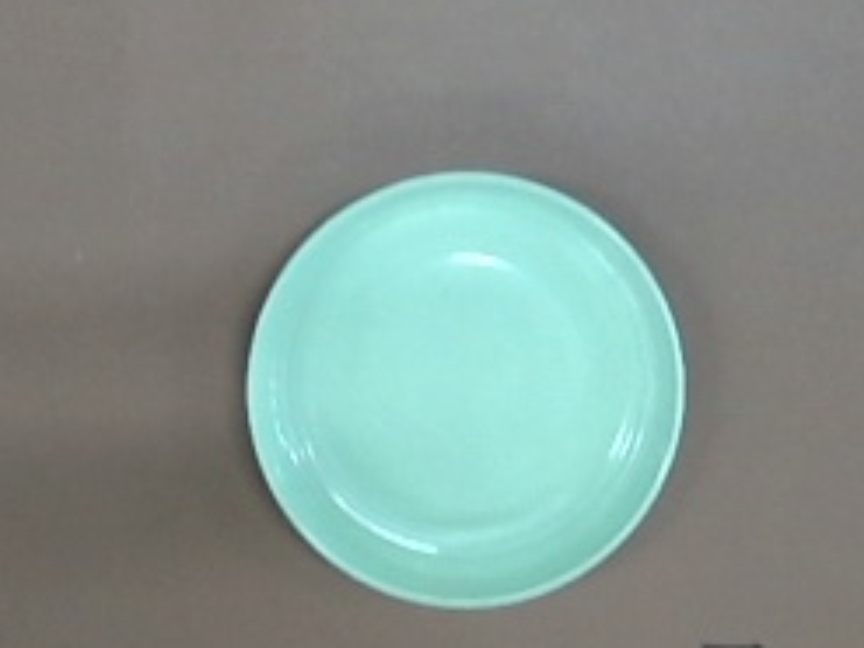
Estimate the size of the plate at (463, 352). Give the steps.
Actual size ≈ 19.9 cm
Edge pixels: (466, 173), (466, 607)
Size in the image = 607 - 173 = 434 px
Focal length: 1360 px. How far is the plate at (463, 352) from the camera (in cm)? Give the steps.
Distance = focal length * actual size / size in the image = 1360 * 19.9 / 434 = 62.4 cm
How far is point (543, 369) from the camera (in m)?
0.63
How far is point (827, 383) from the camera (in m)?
0.63
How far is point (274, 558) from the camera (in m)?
0.64
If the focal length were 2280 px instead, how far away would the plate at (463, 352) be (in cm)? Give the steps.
Distance = focal length * actual size / size in the image = 2280 * 19.9 / 434 = 104.5 cm
